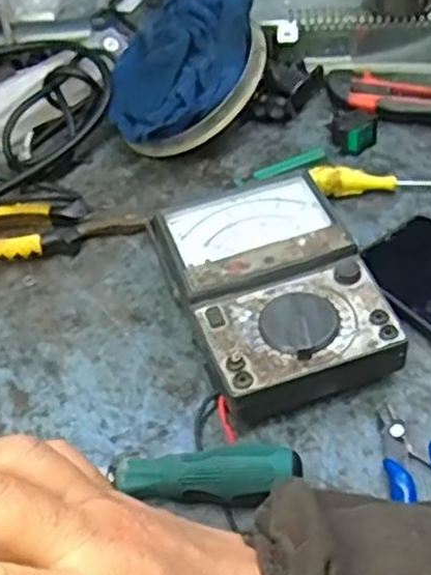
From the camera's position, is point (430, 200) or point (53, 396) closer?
point (53, 396)

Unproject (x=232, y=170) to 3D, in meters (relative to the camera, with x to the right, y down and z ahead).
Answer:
(0.014, -0.092, 0.607)

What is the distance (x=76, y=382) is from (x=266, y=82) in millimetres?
311

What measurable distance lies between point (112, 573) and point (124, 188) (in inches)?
16.56

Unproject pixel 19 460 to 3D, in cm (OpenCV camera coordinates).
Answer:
(-6.6, 5.8, 25.0)

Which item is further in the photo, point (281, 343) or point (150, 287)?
point (150, 287)

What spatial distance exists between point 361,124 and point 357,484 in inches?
11.83

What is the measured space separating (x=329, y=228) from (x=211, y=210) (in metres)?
0.085

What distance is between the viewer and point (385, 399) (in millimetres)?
439

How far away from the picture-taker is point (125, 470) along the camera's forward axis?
0.402 metres

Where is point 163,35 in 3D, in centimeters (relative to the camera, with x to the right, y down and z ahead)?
(-4.2, -20.4, 63.9)

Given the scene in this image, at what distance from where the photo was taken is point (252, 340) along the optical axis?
434 mm

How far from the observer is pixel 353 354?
1.375ft

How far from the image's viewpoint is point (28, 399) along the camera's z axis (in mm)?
474

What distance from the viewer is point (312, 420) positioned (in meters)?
0.436

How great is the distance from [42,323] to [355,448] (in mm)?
230

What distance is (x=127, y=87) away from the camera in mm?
632

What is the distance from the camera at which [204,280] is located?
0.461m

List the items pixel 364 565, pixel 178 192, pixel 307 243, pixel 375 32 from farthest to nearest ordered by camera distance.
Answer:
pixel 375 32 → pixel 178 192 → pixel 307 243 → pixel 364 565

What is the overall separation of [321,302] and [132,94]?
0.910ft

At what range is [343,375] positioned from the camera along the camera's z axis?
0.428 metres

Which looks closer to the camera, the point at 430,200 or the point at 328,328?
the point at 328,328

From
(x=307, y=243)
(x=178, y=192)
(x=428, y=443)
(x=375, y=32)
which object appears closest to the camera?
(x=428, y=443)
